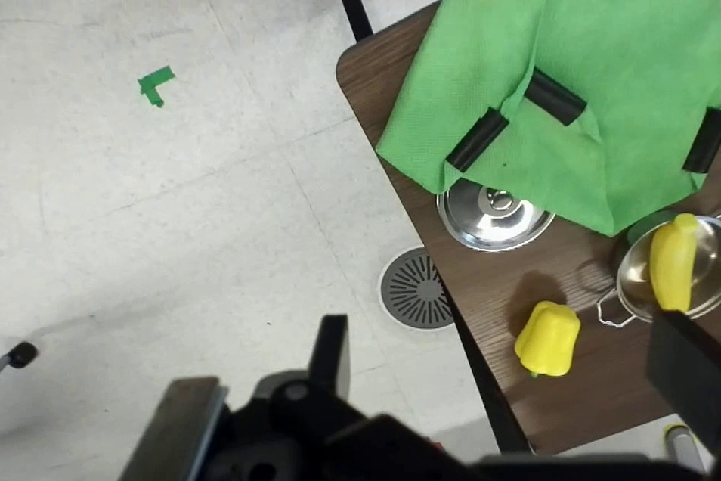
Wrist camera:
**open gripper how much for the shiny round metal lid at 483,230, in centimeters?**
approx. 5 centimeters

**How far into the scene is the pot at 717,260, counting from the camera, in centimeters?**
approx. 47 centimeters

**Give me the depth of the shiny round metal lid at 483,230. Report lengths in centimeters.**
approx. 46 centimeters

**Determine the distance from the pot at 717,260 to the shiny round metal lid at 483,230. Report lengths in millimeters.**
approx. 202 millimeters

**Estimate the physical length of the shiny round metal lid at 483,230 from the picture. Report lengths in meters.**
approx. 0.09 meters

